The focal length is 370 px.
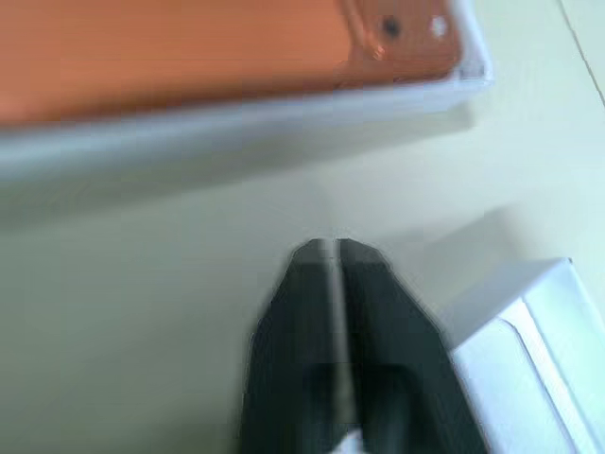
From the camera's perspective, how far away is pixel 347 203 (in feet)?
0.396

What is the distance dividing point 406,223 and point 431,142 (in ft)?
0.125

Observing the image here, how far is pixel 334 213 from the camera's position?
11.8 cm

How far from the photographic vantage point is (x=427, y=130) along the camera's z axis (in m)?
0.143

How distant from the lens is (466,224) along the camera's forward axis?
13.8cm

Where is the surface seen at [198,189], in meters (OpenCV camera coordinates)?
(-0.027, -0.010, 0.103)

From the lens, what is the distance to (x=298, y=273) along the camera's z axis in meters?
0.075

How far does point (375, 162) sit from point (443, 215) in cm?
3.2

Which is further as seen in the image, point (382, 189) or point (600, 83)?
point (600, 83)

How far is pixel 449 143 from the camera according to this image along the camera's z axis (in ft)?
0.480

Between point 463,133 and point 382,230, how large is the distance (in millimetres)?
62

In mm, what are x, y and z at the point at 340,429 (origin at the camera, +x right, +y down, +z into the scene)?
(8, 38, 68)

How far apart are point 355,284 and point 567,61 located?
20.2cm

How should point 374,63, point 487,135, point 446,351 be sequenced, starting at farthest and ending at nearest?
point 487,135 → point 374,63 → point 446,351

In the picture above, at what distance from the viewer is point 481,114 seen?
0.514 ft

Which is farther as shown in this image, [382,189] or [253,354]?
[382,189]

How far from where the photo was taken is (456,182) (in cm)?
14.3

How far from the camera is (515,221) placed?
150 mm

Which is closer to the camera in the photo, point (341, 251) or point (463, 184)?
point (341, 251)

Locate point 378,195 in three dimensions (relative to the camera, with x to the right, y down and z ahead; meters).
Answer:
(0.027, -0.011, 0.126)

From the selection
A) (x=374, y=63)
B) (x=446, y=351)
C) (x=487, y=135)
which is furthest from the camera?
(x=487, y=135)

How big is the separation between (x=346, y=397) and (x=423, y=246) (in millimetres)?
70

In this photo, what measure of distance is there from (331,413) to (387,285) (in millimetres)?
25
